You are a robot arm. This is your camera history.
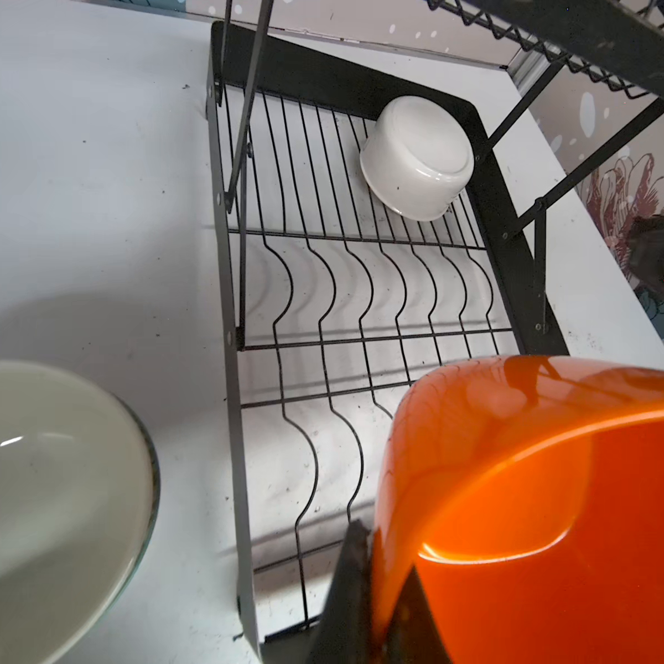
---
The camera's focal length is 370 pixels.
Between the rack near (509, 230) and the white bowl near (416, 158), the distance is 120 mm.
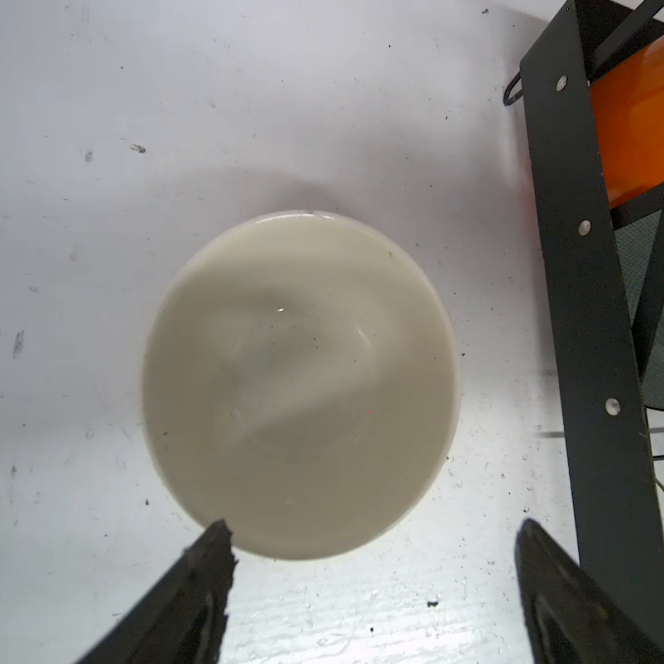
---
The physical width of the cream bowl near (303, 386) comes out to 110 mm.
